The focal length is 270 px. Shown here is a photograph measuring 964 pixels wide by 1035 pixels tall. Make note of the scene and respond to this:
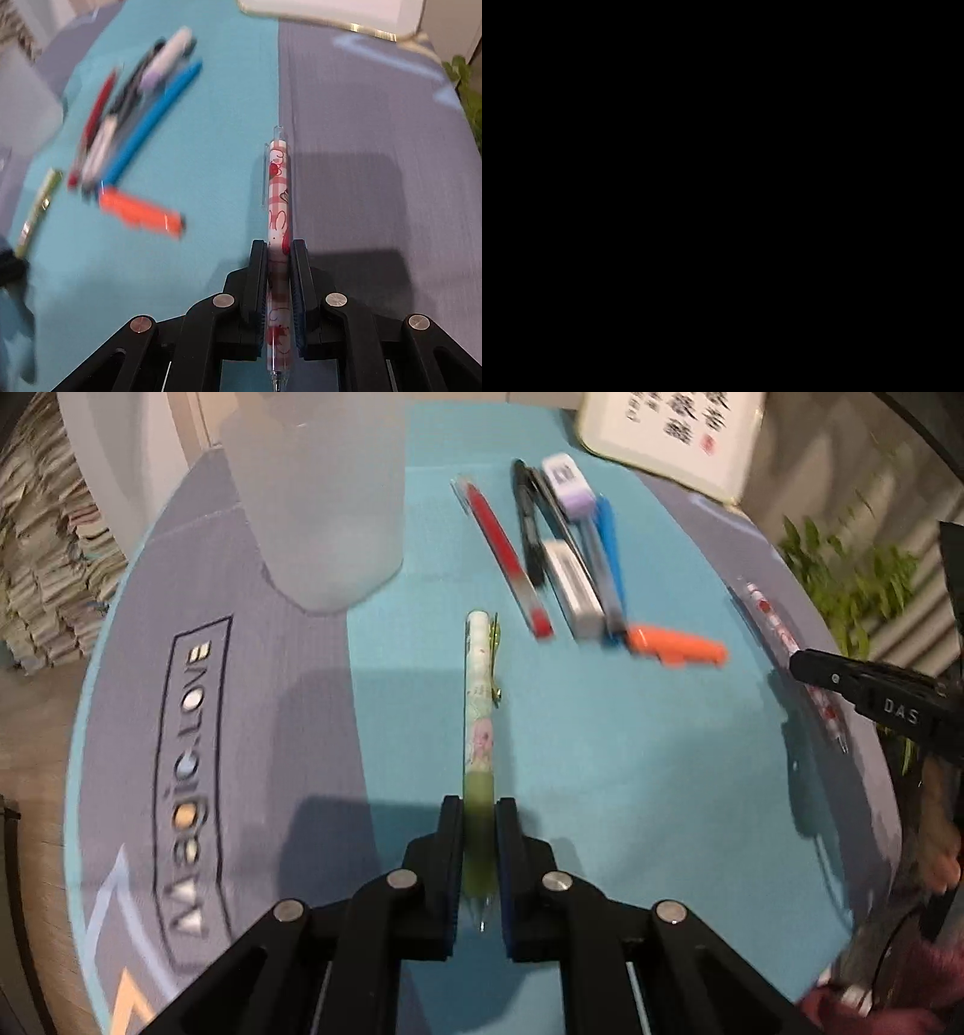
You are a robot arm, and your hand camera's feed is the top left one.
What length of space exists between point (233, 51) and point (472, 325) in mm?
282

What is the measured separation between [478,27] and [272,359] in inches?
32.88

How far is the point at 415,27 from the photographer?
0.579 ft

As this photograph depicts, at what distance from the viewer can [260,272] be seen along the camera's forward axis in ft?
0.32

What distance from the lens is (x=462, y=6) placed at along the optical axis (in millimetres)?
364

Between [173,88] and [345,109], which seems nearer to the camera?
[345,109]

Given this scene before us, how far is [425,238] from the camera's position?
5.15 inches

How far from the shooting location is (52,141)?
0.744 feet

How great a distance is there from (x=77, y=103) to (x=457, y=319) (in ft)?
1.22

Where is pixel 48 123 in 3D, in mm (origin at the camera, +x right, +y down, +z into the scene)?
(-197, -67, 216)

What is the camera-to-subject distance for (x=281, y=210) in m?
0.13

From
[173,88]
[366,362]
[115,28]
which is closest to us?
[366,362]

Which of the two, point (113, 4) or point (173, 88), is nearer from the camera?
point (173, 88)

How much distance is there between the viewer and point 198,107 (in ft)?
0.66

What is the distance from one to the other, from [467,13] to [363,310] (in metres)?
0.77

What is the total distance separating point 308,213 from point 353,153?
51 mm

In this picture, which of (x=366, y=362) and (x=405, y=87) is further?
(x=405, y=87)

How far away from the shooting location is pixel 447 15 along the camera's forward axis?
410 millimetres

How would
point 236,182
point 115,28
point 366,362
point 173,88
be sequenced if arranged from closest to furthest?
point 366,362
point 236,182
point 173,88
point 115,28

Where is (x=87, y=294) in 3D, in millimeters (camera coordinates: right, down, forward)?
(-107, 68, 157)

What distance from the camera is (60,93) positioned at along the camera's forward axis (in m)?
0.26

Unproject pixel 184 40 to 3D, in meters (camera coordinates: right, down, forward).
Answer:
(-0.057, -0.141, 0.218)

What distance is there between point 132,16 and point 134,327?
39.9cm
